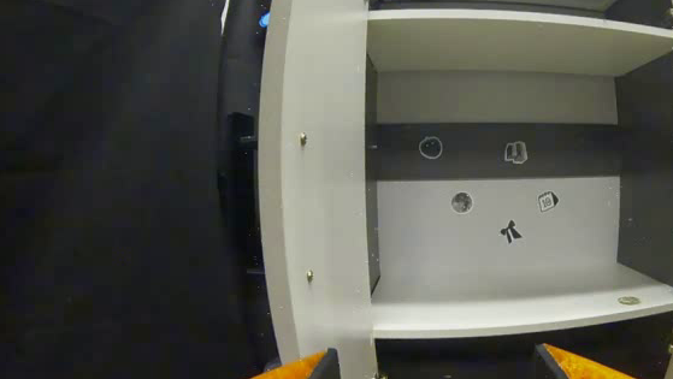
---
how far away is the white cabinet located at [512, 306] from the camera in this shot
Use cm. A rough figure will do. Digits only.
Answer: 49
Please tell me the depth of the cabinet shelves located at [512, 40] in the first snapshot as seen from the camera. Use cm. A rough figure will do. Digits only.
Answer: 47
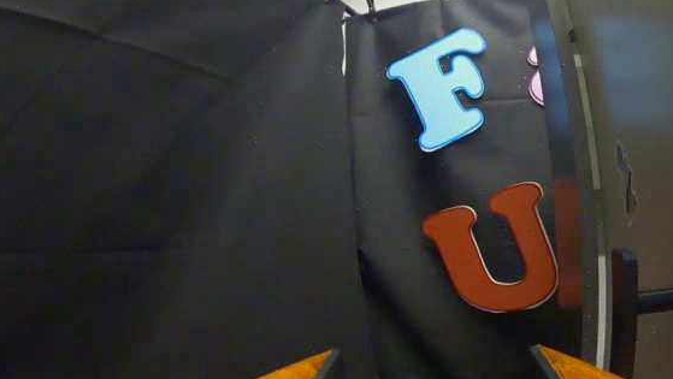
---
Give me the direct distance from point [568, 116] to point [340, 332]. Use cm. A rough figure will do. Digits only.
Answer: 75
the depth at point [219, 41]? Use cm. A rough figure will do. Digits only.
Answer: 63
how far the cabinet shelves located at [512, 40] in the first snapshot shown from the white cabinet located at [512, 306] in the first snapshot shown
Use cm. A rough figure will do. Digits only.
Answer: 43
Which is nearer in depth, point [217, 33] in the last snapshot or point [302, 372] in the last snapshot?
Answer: point [302, 372] in the last snapshot
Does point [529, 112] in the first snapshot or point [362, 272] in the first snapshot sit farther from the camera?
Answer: point [529, 112] in the first snapshot
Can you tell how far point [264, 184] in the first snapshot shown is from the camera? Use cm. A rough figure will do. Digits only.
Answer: 21
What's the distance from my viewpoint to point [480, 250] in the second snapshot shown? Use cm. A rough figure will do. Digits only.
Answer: 85
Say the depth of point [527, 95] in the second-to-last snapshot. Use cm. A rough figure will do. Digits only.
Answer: 63
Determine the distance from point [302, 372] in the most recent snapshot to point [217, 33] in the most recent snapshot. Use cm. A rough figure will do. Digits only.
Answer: 65
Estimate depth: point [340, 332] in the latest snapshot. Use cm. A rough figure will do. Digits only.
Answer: 86
